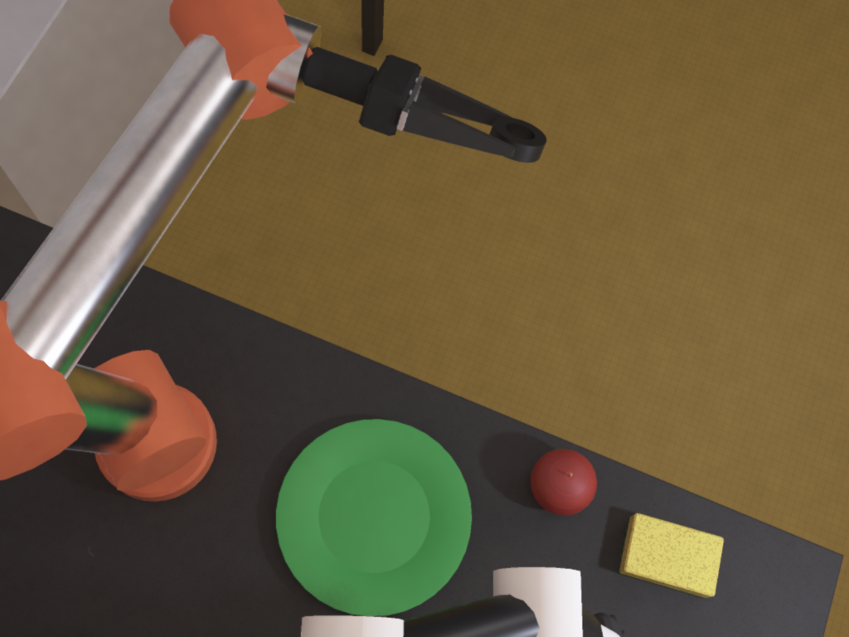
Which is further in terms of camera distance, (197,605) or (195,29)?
(197,605)

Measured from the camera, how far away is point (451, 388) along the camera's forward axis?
2.049 meters

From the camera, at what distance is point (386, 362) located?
2060mm

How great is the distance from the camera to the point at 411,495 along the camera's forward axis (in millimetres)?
1169

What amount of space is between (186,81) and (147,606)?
0.589m

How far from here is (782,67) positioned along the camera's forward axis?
93.60 inches

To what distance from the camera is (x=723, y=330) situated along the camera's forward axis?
6.989ft

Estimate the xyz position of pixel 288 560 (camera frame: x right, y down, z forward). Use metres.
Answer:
(-0.157, 0.278, 1.125)

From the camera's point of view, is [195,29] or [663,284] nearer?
[195,29]

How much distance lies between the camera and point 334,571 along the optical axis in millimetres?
1129

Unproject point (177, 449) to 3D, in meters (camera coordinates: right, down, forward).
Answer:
(-0.261, 0.138, 1.037)

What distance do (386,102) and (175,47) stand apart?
1358 millimetres

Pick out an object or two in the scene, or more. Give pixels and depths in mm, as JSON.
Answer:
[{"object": "sponge", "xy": [671, 556], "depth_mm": 1135}]

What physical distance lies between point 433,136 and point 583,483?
0.435m

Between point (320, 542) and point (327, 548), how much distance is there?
11 millimetres

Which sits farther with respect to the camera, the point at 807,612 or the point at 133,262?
the point at 807,612

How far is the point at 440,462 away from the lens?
3.860ft

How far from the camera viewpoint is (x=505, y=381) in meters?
2.061
